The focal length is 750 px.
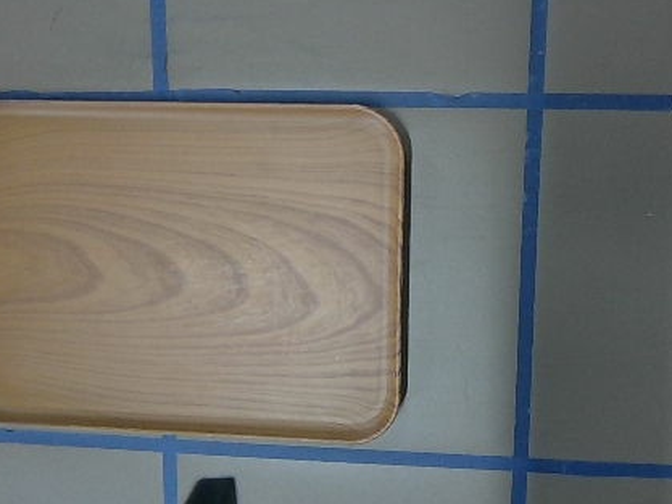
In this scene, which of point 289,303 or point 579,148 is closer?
point 579,148

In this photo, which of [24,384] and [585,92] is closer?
[585,92]

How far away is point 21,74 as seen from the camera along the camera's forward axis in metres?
0.514

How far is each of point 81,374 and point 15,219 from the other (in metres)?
0.116

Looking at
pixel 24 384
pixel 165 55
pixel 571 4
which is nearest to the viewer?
pixel 571 4

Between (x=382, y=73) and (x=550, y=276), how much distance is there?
0.170 m

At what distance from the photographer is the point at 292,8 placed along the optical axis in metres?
0.474

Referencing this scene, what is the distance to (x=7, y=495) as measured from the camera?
1.871ft

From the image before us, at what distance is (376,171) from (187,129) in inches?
5.03

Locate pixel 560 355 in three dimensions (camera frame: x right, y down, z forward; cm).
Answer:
(14.7, 6.8, 48.1)

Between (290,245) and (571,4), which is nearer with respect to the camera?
(571,4)

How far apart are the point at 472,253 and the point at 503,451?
0.137m

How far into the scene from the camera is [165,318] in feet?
1.717

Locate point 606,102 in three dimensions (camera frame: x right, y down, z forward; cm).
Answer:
(16.9, -9.3, 44.9)

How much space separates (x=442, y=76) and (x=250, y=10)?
0.427 ft

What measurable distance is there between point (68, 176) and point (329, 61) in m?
0.193

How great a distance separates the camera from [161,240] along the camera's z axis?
1.687 ft

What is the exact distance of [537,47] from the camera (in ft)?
1.480

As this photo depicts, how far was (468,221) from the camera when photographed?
18.78 inches

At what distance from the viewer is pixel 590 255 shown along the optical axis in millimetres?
467

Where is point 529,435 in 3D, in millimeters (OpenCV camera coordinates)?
(129, 123, 494)

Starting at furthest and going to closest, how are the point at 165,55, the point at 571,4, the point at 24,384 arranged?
the point at 24,384 → the point at 165,55 → the point at 571,4

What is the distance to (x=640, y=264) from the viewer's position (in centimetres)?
46.2
